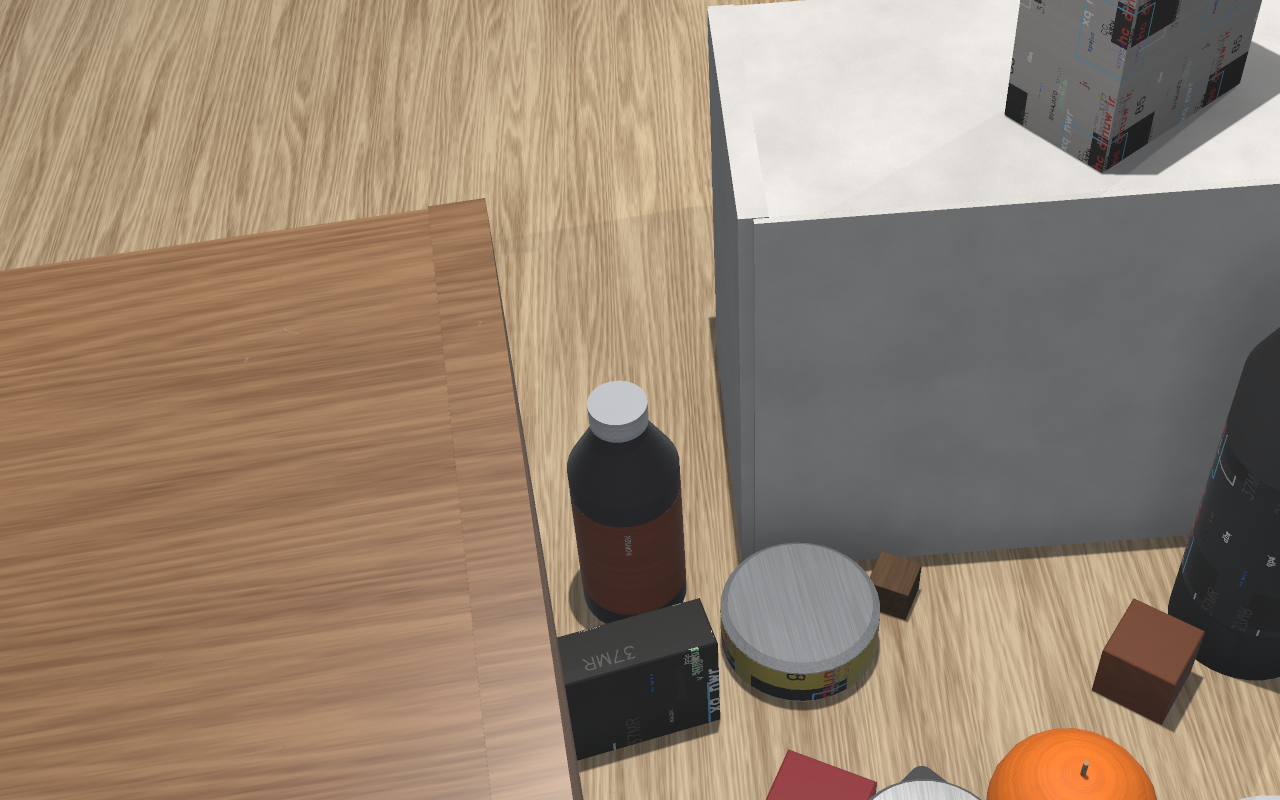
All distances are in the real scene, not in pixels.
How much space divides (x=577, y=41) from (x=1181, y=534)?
0.625 m

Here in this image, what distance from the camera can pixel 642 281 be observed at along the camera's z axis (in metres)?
1.078

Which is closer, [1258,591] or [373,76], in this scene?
[1258,591]

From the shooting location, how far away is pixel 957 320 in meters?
0.773

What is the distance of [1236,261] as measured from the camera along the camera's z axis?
0.754 metres

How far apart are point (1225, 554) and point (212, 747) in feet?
1.879

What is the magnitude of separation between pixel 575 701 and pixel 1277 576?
1.142ft

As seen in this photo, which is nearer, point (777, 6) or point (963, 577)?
point (777, 6)

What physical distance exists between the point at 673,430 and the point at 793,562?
150mm

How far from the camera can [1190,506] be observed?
0.890m

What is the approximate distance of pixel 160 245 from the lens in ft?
3.708

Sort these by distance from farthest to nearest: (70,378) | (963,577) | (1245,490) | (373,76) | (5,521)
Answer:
(373,76) → (963,577) → (1245,490) → (70,378) → (5,521)

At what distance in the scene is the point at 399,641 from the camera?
1.269 feet

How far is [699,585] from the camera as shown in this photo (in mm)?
904

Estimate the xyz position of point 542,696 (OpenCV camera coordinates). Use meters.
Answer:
(-0.023, 0.069, 0.373)

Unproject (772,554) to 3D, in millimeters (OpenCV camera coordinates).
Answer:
(72, 84, 873)

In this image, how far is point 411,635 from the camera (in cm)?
38.8

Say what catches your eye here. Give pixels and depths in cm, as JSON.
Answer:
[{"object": "bottle", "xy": [626, 507], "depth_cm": 80.7}, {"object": "cube", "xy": [896, 583], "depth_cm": 86.9}]
